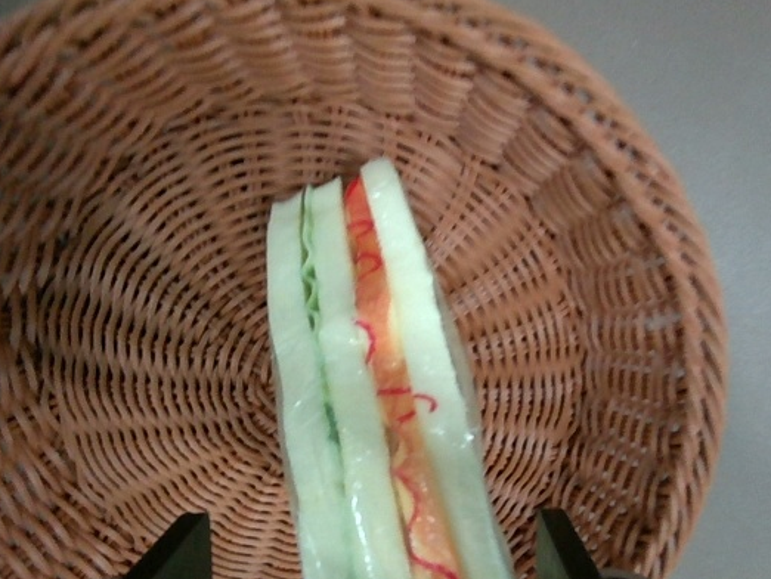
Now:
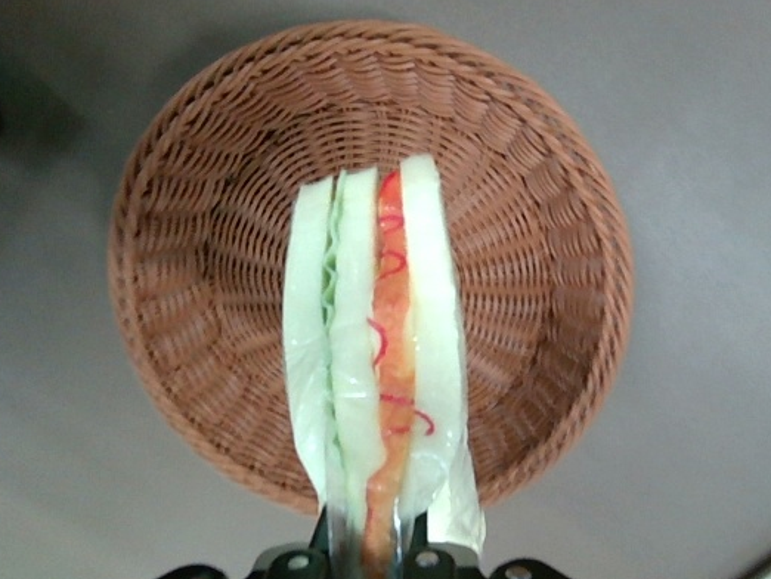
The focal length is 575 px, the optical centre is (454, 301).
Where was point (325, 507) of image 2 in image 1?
moved
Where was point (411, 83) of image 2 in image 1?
[343, 58]
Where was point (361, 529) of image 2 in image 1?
moved
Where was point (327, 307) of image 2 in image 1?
moved
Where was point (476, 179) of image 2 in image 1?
[457, 204]
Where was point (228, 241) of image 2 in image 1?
[71, 337]
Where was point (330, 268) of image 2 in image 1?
moved
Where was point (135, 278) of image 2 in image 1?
out of view
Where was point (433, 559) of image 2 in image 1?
on the gripper
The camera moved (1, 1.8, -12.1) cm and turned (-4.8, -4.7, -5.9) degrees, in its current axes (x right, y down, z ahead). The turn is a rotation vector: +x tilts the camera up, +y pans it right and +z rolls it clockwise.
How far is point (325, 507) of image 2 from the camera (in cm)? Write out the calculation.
Same point in image 1: it moved, so can't triangulate
Depth ≈ 13.0 cm
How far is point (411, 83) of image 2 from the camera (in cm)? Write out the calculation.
Same point in image 1: (343, 58)
Lens distortion: small
With the camera's turn undone = (343, 58) rotated by (4.8, 4.7, 5.9) degrees = (416, -6)
Disparity in y = -6 - 83 = -89 px
Pixels from centre = -6 - 301 = -307 px
Depth = (focal length × move down - pixels from centre × move ahead) / disparity = (575 × 1.8 - (-307) × (-12.1)) / (-89) = (1035 - 3714.7) / (-89) = -2679.7 / (-89) = 30.1 cm
